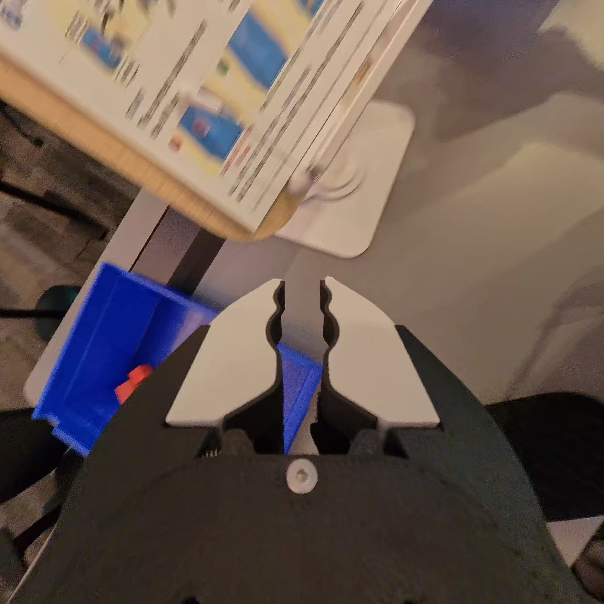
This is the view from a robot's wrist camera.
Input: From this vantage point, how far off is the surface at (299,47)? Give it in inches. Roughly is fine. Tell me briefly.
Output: From where the picture was taken, the surface at (299,47) is about 7 inches away.
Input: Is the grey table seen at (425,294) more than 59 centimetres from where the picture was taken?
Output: nope
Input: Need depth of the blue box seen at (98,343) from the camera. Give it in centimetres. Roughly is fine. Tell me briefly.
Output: The estimated depth of the blue box seen at (98,343) from the camera is 34 centimetres.
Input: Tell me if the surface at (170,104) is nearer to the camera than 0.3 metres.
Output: yep
